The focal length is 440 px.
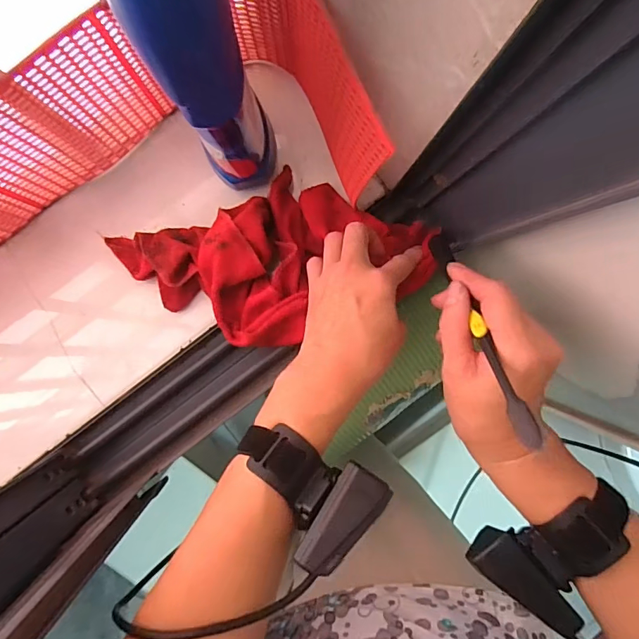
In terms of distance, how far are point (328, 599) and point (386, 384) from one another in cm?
21.2

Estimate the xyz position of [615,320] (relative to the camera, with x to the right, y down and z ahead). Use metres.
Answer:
(0.187, 0.001, 0.280)

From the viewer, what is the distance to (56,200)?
43.6 centimetres

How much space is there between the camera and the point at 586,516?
269 mm

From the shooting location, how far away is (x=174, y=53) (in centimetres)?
24.0

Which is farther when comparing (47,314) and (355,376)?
(47,314)

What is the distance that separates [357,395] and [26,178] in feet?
1.126

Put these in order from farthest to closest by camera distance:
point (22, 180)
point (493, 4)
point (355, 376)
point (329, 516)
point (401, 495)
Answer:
point (401, 495) → point (22, 180) → point (355, 376) → point (329, 516) → point (493, 4)

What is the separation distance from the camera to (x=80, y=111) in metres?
0.361

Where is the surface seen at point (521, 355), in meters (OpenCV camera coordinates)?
(0.118, 0.021, 0.259)

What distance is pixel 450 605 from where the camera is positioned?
0.334 metres

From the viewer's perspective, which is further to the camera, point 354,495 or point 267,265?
point 267,265

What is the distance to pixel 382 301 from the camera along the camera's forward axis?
31.8 centimetres

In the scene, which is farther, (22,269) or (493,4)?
(22,269)

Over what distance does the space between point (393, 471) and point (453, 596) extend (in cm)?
28.1

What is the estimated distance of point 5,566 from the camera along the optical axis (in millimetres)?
293

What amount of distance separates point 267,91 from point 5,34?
42.2 cm

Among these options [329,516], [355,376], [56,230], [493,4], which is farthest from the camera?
[56,230]

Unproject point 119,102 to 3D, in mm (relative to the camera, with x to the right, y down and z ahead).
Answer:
(-171, -186, 380)

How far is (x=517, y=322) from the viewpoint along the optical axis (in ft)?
0.882

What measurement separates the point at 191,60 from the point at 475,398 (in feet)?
0.869

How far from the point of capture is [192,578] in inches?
10.12
